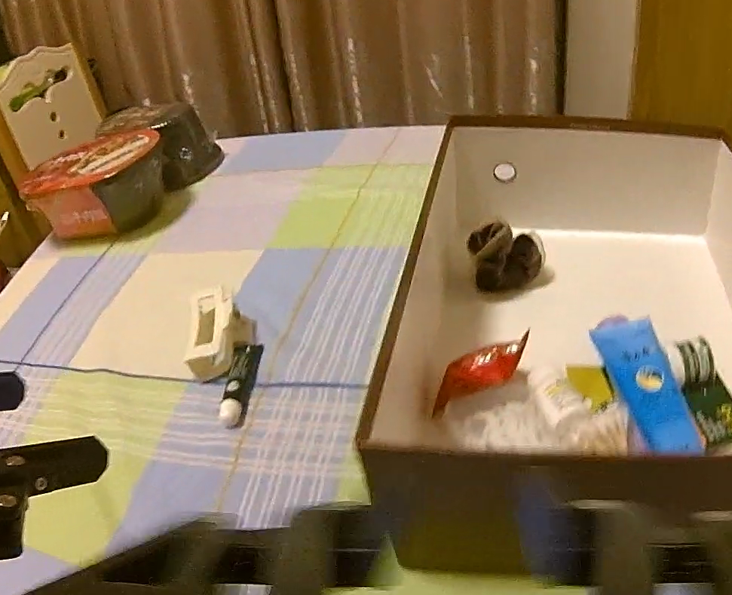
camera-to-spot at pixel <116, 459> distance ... 37.9 cm
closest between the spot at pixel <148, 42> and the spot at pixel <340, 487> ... the spot at pixel <340, 487>
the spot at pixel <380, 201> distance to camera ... 59.8 cm
